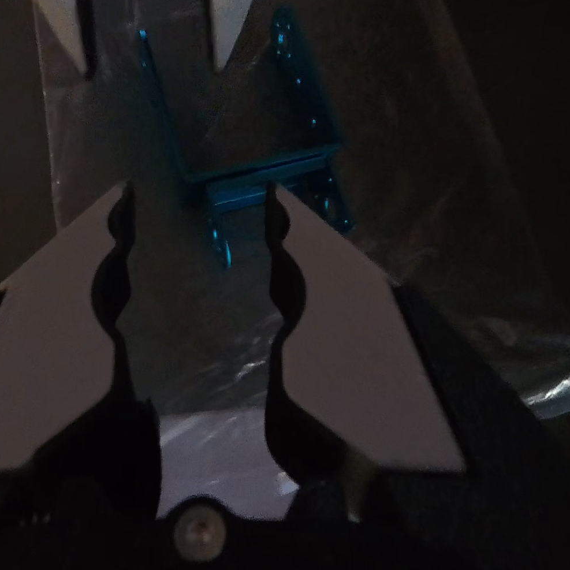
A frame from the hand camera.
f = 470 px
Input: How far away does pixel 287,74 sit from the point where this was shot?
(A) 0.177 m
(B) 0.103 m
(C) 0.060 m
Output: A
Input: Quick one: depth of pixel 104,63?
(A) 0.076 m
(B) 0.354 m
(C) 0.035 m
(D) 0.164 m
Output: D
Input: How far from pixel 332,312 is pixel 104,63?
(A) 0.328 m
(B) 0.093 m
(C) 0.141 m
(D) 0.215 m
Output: C
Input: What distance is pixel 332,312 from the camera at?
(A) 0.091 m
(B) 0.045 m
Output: A
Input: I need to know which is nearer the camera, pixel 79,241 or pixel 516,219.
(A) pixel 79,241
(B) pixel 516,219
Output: A
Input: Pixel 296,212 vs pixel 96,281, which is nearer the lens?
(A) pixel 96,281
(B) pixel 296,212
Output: A
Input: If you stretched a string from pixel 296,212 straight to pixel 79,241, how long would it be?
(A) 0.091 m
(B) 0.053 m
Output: B
